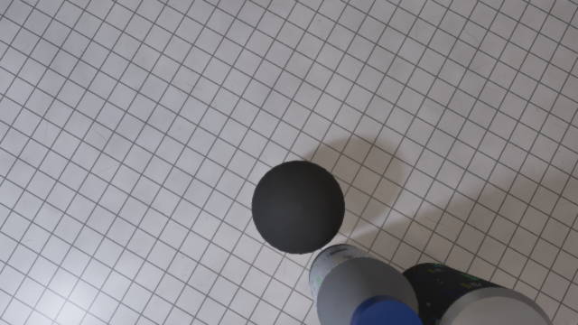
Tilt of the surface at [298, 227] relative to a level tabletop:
24 deg
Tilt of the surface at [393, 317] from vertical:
90 deg
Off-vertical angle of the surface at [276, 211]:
64 deg
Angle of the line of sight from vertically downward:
6 deg
